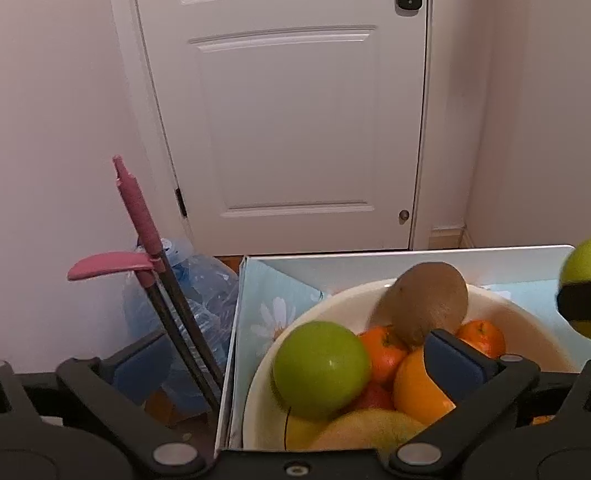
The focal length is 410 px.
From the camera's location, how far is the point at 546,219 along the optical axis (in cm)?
79.2

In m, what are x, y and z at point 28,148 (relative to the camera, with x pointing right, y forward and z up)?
(-0.494, 0.635, 0.169)

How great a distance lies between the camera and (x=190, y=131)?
45.72 inches

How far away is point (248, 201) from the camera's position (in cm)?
132.1

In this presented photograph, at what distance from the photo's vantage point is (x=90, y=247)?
870 millimetres

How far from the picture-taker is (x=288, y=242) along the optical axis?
142.6 centimetres

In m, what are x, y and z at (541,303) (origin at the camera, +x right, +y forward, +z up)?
(0.195, 0.283, -0.050)

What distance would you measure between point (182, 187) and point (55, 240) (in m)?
0.59

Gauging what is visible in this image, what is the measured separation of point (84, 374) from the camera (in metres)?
0.09

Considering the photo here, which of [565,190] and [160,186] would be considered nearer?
[565,190]

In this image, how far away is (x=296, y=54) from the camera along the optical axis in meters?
1.01

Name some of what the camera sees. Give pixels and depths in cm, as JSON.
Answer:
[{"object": "green apple", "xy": [320, 369], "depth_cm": 20.1}, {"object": "cream bowl", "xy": [514, 312], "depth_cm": 24.3}, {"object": "white door", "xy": [290, 51], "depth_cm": 100.7}, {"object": "kiwi", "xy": [425, 299], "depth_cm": 21.9}]

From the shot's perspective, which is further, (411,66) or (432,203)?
(432,203)

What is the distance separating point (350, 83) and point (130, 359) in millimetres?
1069

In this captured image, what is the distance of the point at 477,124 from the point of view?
111.3 centimetres

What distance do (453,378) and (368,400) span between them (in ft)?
0.36

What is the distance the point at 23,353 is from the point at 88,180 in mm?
431

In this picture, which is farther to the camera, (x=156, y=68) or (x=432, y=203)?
(x=432, y=203)
